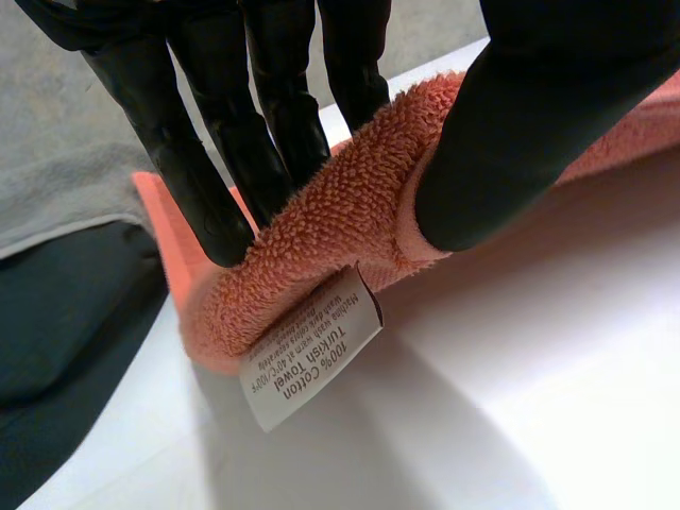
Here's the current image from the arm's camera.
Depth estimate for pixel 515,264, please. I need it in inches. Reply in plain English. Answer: Along the camera's viewing axis, pixel 515,264 is 8.7 inches out.
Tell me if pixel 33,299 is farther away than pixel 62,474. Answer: Yes
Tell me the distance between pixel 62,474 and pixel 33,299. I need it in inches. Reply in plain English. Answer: A straight line from pixel 62,474 to pixel 33,299 would be 3.7 inches long.
